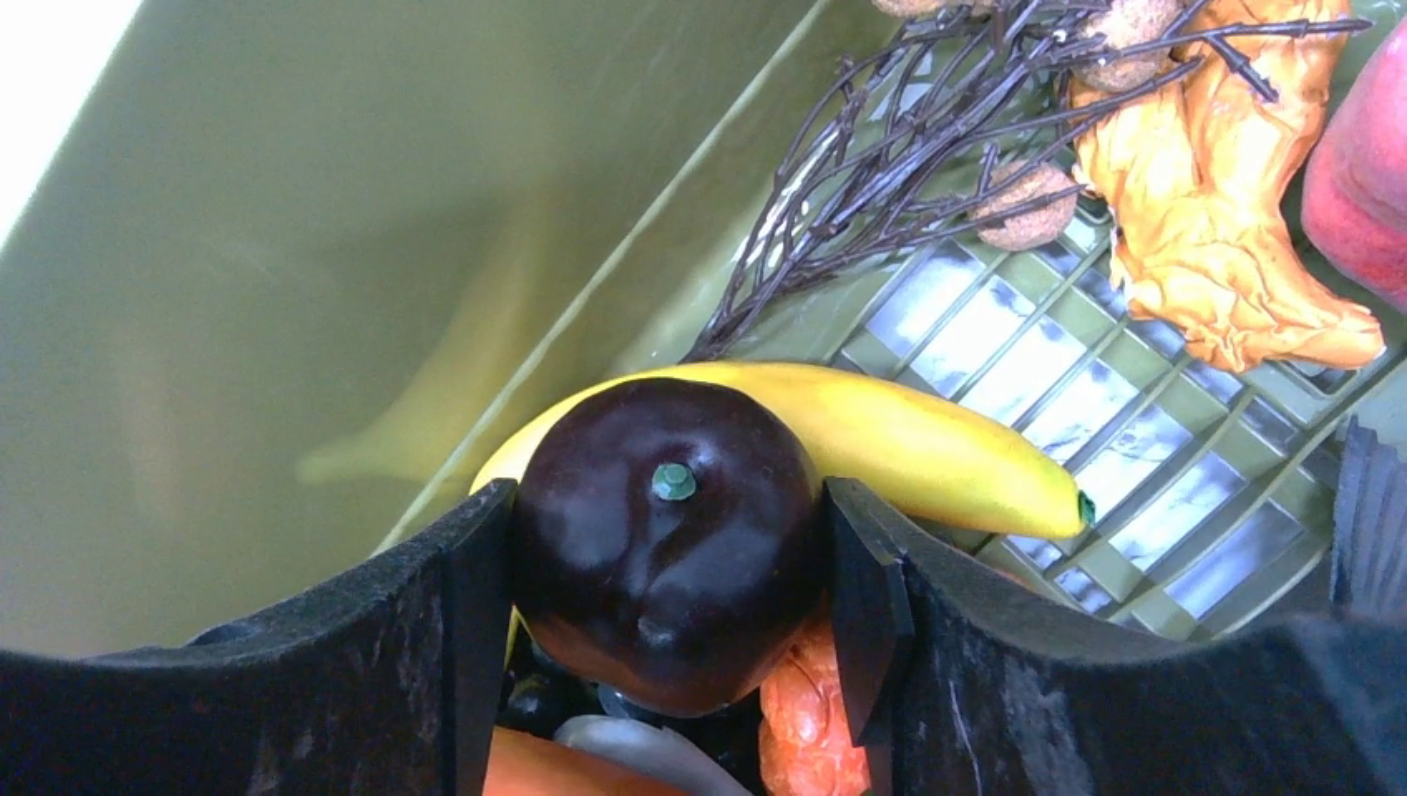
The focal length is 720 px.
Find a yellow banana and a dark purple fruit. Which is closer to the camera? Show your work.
Yellow banana: at (939, 460), depth ≈ 15.0 cm
Dark purple fruit: at (666, 539), depth ≈ 11.9 cm
Depths: 11.9 < 15.0
Closer: dark purple fruit
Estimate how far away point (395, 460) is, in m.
0.169
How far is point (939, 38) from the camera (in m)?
0.157
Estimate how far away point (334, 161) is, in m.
0.102
